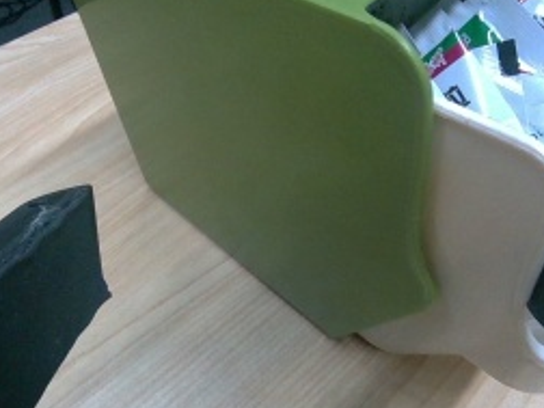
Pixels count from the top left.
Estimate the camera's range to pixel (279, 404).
Approx. 164 mm

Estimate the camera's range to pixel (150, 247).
Approx. 211 mm

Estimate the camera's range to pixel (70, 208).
Approx. 83 mm

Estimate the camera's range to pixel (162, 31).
Approx. 128 mm

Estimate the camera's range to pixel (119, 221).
Approx. 221 mm

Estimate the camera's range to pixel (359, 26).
Approx. 79 mm

